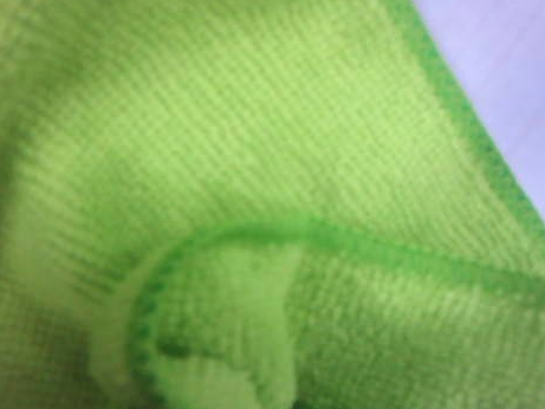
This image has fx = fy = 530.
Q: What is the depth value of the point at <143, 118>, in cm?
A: Roughly 9.3 centimeters.
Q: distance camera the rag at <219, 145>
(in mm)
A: Roughly 97 millimeters.
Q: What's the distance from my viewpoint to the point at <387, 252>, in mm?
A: Roughly 101 millimeters.
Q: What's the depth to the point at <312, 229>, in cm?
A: Roughly 9.9 centimeters.
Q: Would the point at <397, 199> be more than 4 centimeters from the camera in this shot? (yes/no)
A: Yes.
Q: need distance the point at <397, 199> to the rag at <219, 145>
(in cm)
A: Roughly 3.6 centimeters.
